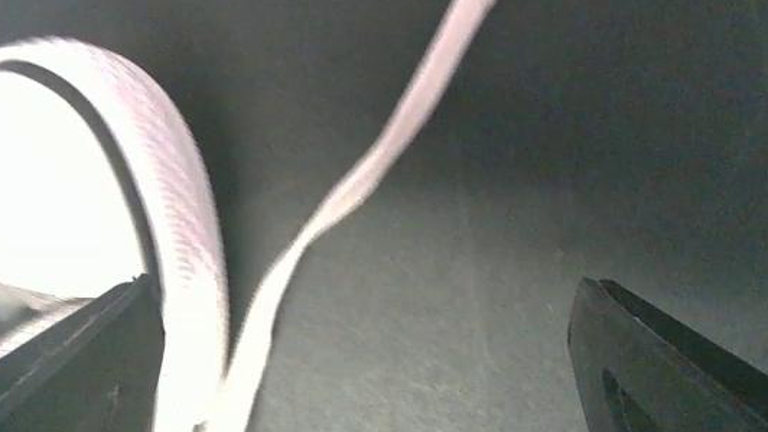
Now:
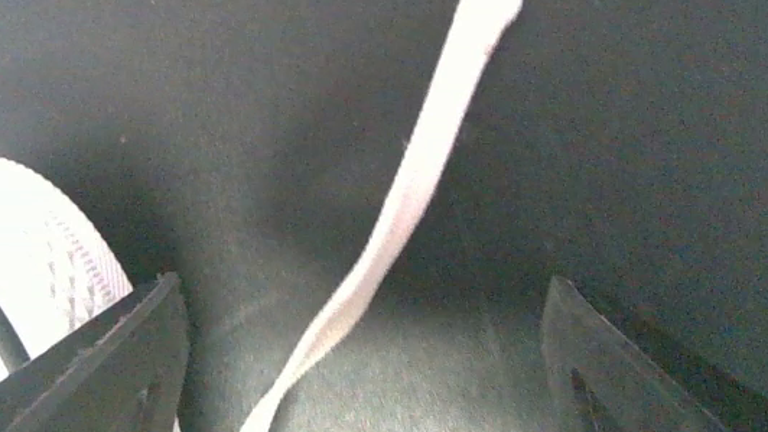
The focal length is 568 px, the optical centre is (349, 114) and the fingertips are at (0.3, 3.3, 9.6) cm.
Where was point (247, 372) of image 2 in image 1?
[275, 232]
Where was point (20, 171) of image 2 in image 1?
[123, 61]
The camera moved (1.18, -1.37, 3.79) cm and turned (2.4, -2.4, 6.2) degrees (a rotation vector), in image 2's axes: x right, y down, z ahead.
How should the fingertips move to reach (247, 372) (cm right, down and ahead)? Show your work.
In image 1: (275, 232)
Lens distortion: small
With the camera's turn undone = (275, 232) rotated by (-2.4, 2.4, -6.2) degrees = (313, 263)
Disparity in y = 263 - 372 = -109 px
Pixels from centre = 263 - 114 = 149 px
Depth = (focal length · move down - pixels from centre · move ahead) / disparity = (568 · (-1.37) - 149 · 3.79) / (-109) = (-778.16 - 564.71) / (-109) = -1342.87 / (-109) = 12.3 cm
Right of the camera = (x - centre x) · depth / focal length = (247 - 349) · 12.3 / 568 = -2.2 cm
Down from the camera = (y - centre y) · depth / focal length = (372 - 114) · 12.3 / 568 = 5.6 cm
Offset = (right, down, depth) - fingertips = (-2.2, 5.6, 12.3) - (0.3, 3.3, 9.6) = (-2.5, 2.3, 2.7) cm
Between the fingers? no
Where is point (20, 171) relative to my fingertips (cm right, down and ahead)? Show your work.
In image 1: (123, 61)
Lens distortion: small
With the camera's turn undone = (123, 61) rotated by (-2.4, 2.4, -6.2) degrees = (148, 108)
Disparity in x = 148 - 20 = 128 px
Pixels from centre = 148 - 349 = -201 px
Depth = (focal length · move right - pixels from centre · move ahead) / disparity = (568 · 1.18 - (-201) · 3.79) / 128 = (670.24 - (-761.79)) / 128 = 1432.03 / 128 = 11.2 cm
Right of the camera = (x - centre x) · depth / focal length = (20 - 349) · 11.2 / 568 = -6.5 cm
Down from the camera = (y - centre y) · depth / focal length = (171 - 114) · 11.2 / 568 = 1.1 cm
Offset = (right, down, depth) - fingertips = (-6.5, 1.1, 11.2) - (0.3, 3.3, 9.6) = (-6.8, -2.2, 1.6) cm
Between the fingers? no
